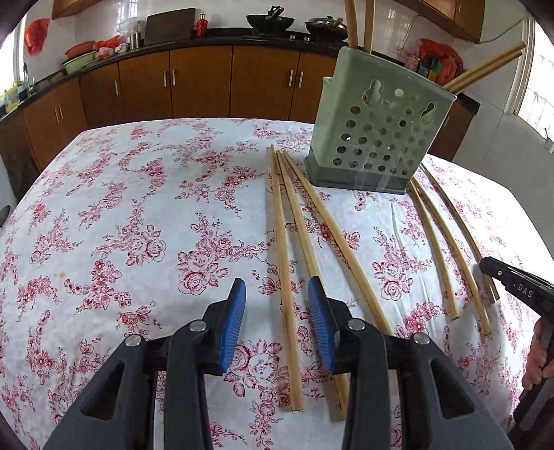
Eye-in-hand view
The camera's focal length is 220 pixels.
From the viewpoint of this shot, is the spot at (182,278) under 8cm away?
no
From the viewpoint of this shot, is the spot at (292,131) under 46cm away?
yes
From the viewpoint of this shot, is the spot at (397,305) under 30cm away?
yes
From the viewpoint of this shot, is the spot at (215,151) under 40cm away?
yes
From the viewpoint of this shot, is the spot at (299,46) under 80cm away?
no
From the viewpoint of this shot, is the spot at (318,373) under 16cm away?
yes
